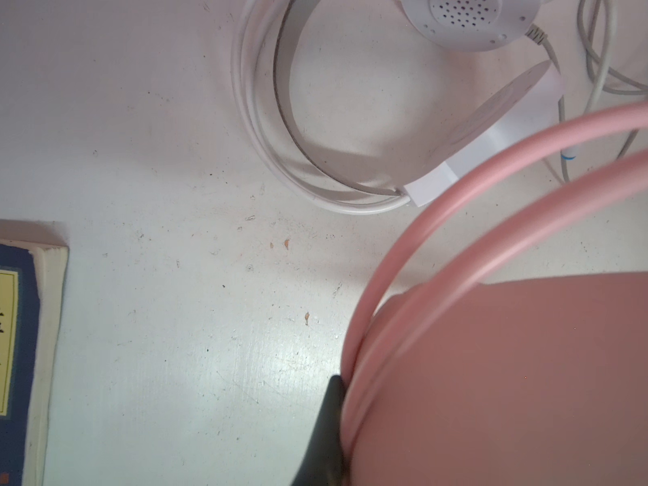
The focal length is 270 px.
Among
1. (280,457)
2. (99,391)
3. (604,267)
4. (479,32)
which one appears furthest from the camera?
(604,267)

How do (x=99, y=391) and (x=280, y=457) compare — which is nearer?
(x=99, y=391)

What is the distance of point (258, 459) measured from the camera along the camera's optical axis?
0.247 m

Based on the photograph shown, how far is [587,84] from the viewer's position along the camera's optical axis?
26.6 cm

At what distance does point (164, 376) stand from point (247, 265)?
10.4cm

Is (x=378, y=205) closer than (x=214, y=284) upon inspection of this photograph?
Yes

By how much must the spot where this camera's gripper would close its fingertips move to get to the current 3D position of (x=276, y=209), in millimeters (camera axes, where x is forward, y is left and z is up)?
(137, 46, 75)

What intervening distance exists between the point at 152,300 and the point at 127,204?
0.070 metres

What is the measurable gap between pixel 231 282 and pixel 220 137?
0.357 feet

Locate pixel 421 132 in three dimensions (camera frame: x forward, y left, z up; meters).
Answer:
(0.244, -0.091, 0.096)

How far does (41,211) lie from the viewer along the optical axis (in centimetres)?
21.0

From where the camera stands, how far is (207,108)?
21.8 centimetres

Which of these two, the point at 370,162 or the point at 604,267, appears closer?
the point at 370,162

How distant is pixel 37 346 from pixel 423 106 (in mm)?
341

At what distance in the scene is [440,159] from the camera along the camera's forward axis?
195 mm

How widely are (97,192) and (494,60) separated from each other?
0.359m

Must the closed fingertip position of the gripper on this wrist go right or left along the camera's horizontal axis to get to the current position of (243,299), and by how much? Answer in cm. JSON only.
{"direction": "left", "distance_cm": 7.3}

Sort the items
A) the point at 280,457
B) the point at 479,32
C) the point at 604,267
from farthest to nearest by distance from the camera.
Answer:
the point at 604,267, the point at 280,457, the point at 479,32

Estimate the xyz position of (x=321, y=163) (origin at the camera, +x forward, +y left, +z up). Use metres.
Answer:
(0.234, 0.001, 0.064)

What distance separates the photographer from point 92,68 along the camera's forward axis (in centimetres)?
20.6

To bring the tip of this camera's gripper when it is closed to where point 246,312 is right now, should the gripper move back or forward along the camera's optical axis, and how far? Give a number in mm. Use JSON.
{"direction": "forward", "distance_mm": 141}

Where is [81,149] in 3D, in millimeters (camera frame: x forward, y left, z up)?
(210, 172, 63)

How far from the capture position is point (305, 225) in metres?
0.236

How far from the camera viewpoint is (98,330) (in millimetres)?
221

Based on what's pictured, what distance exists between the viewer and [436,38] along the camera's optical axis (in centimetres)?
23.1

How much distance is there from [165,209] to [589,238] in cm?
42.7

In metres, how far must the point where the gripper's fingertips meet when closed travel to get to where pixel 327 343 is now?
0.157
